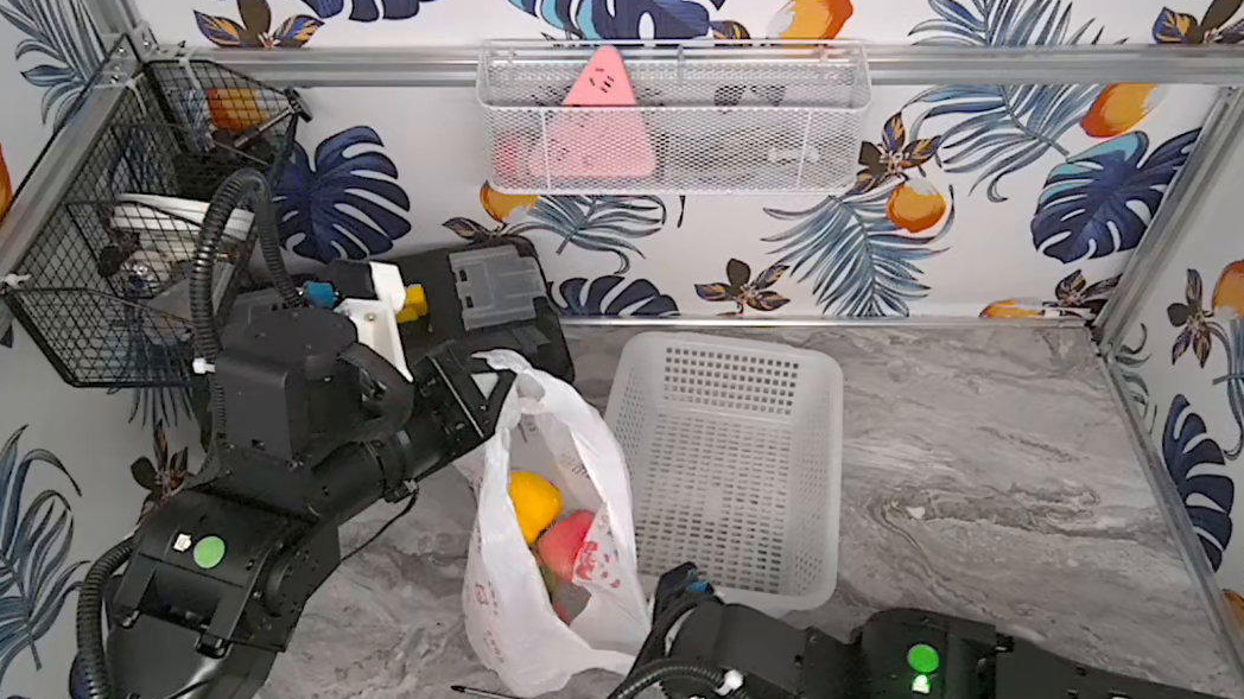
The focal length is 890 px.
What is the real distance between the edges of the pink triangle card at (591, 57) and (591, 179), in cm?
12.3
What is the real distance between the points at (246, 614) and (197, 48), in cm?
77.1
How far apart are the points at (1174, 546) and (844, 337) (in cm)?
47.3
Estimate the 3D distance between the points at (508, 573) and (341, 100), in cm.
64.3
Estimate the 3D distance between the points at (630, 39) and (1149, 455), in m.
0.845
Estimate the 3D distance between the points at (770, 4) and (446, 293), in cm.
47.0
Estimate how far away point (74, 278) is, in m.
0.801
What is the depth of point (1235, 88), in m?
0.963
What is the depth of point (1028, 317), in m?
1.279
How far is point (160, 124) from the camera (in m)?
0.963
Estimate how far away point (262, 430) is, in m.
0.445
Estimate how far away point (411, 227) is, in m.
1.152
